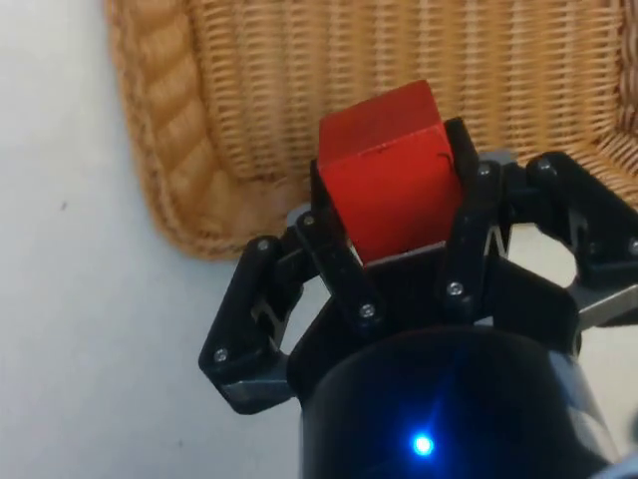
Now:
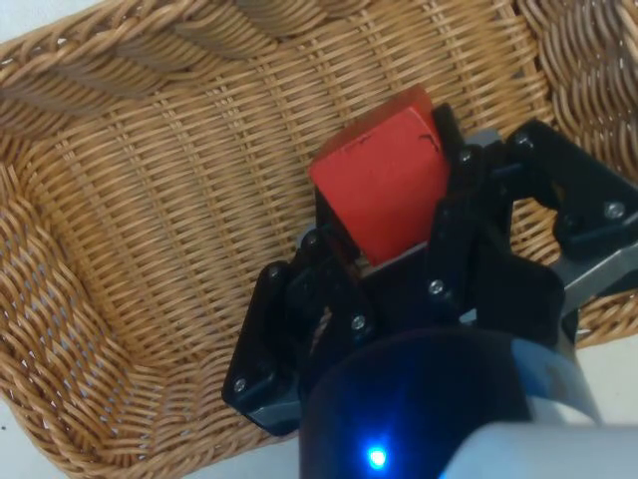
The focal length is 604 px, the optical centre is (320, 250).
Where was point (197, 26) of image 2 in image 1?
out of view
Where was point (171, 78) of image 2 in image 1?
out of view
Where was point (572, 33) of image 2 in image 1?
out of view
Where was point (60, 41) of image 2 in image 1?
out of view
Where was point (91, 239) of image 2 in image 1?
[217, 44]
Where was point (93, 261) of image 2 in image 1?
[212, 66]
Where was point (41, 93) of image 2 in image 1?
out of view
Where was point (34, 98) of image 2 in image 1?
out of view
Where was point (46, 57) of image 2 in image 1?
out of view
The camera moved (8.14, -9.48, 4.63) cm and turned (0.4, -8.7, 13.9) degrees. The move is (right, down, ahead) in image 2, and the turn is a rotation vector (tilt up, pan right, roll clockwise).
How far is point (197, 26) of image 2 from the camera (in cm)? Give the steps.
In image 1: out of view, so can't triangulate
Depth by eye ≈ 22.7 cm
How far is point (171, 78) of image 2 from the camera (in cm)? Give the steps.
In image 1: out of view, so can't triangulate
Depth by eye ≈ 27.0 cm
